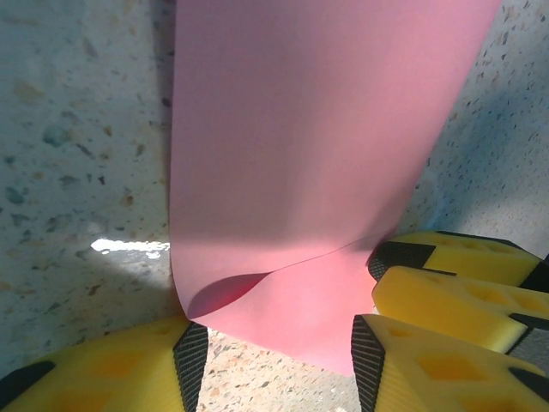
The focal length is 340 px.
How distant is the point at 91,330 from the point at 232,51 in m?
0.066

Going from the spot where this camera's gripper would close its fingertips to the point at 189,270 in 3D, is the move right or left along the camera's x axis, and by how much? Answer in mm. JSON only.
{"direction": "left", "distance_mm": 22}

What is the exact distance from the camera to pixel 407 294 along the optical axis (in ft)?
0.344

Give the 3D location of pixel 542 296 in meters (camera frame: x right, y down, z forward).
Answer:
(0.081, 0.028, 0.100)

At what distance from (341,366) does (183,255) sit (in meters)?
0.134

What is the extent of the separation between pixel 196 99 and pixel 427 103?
8.2 cm

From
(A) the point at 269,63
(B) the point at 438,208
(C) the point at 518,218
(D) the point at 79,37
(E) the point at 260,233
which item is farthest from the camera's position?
(C) the point at 518,218

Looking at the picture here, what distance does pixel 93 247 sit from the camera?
65 millimetres

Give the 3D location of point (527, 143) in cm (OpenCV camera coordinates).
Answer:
(14.9, -3.6, 19.5)

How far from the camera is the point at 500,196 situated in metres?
0.212

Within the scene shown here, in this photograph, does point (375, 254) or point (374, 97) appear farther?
point (375, 254)

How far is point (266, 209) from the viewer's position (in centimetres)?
8.8

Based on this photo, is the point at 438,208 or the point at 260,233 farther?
the point at 438,208

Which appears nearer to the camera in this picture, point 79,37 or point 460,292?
point 79,37

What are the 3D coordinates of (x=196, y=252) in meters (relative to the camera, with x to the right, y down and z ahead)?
(-0.019, 0.011, 0.081)

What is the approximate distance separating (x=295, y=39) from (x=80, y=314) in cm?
7.4

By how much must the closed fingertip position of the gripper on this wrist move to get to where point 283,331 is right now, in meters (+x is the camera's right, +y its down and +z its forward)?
(0.002, 0.013, 0.031)

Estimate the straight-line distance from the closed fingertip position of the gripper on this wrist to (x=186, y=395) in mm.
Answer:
29

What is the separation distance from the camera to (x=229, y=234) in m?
0.085

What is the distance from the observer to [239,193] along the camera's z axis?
0.081m

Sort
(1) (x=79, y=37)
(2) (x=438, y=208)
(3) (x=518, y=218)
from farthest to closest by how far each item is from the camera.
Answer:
(3) (x=518, y=218), (2) (x=438, y=208), (1) (x=79, y=37)

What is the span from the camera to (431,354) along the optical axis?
0.069 m

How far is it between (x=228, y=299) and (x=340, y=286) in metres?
0.055

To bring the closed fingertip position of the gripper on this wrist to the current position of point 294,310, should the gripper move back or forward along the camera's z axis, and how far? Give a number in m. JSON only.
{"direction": "forward", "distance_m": 0.028}

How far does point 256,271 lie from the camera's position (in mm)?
98

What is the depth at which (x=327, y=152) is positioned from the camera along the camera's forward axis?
0.304 ft

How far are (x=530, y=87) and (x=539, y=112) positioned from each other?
33 millimetres
